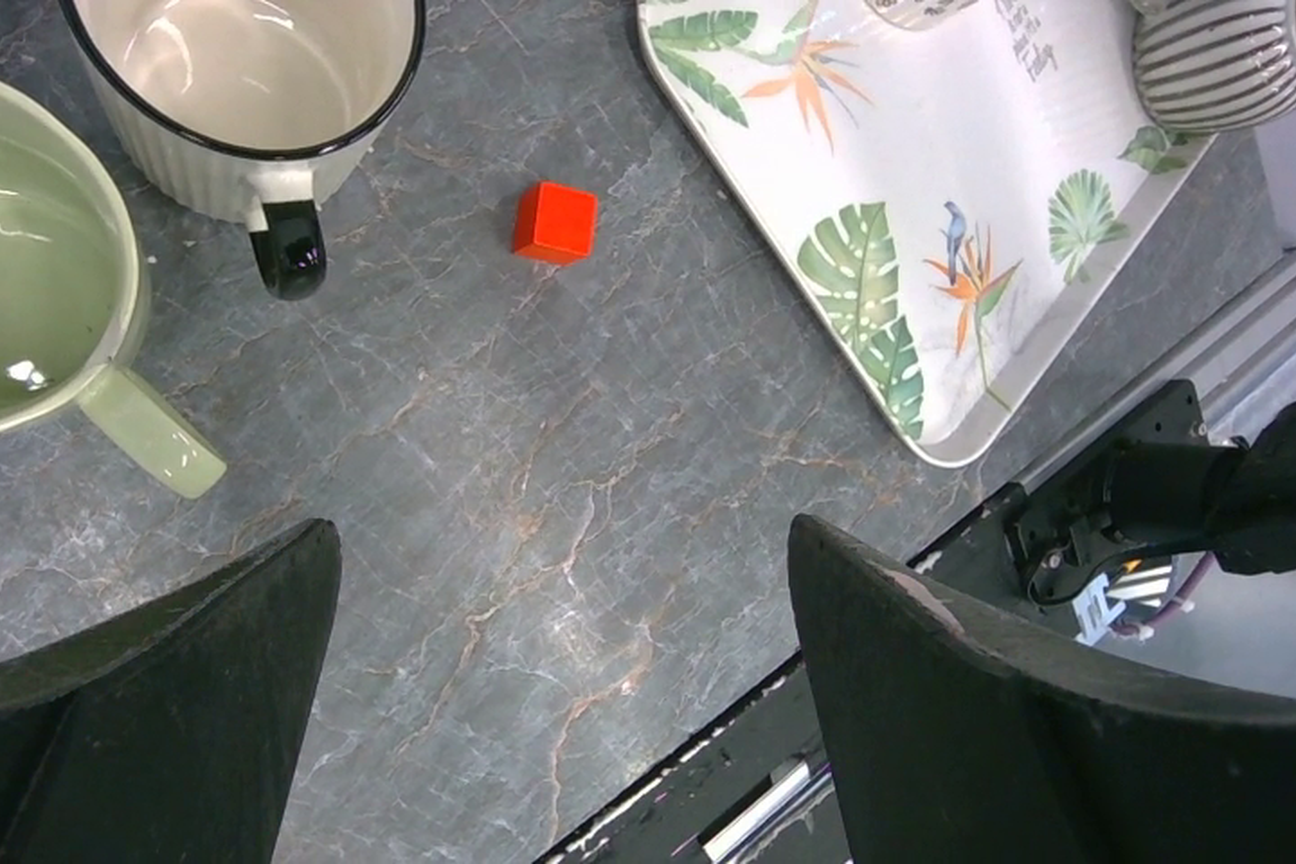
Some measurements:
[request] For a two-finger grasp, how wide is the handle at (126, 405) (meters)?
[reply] It measures about 0.016 m.
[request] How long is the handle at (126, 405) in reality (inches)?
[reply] I'd put the handle at (126, 405) at 1.6 in.
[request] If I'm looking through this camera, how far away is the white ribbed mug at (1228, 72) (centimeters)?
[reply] Its depth is about 45.0 cm.
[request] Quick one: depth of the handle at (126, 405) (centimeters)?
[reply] Close to 20.2 cm.
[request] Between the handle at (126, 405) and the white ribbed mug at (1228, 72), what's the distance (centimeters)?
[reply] The distance is about 59.4 cm.
